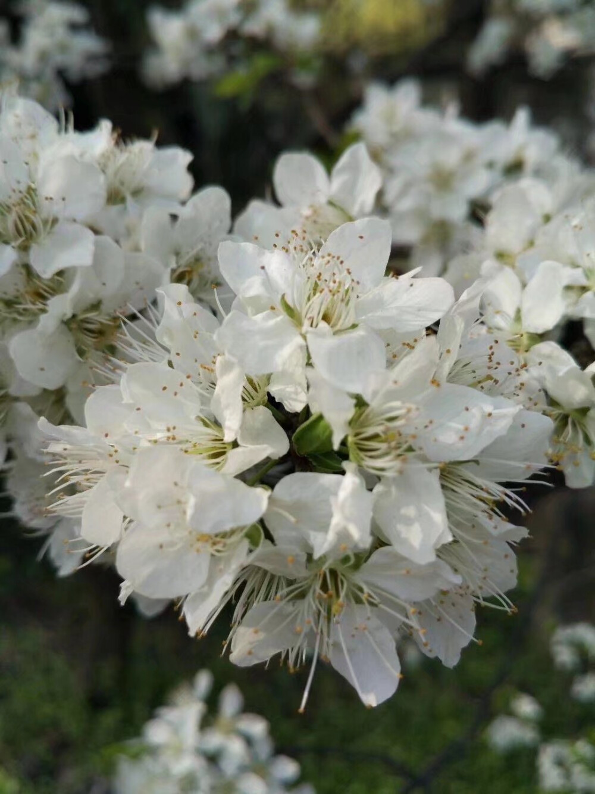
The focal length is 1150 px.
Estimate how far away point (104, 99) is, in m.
0.351
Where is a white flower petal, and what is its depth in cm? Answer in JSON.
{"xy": [365, 655], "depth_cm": 12.0}
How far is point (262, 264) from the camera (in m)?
0.122
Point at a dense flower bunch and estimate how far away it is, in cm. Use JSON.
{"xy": [319, 455], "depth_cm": 11.7}
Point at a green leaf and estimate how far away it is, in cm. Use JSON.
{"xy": [247, 76], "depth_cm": 24.8}
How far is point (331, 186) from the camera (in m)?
0.162
